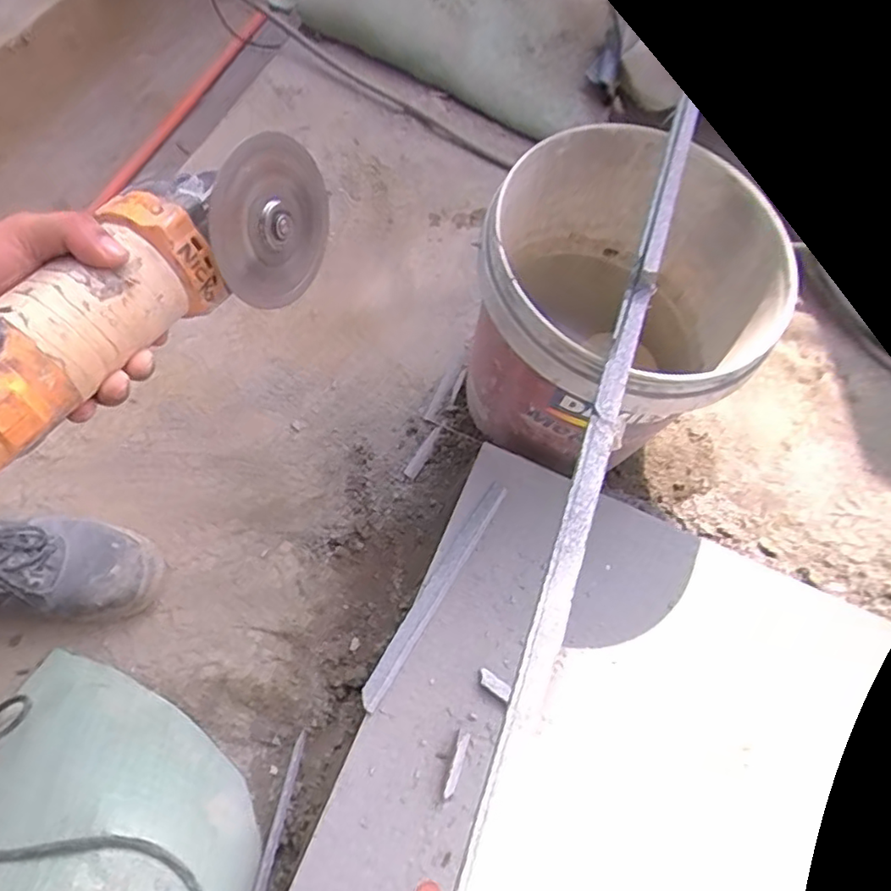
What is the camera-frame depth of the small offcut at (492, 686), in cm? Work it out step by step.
Opposite edges: (478, 673), (510, 697)
Actual size across the view ≈ 3.9 cm
Size in the image = √((510 - 478)² + (697 - 673)²) = 40 px
Focal length ≈ 620 px
Depth = focal length × actual size / size in the image = 620 × 3.9 / 40 = 60.5 cm
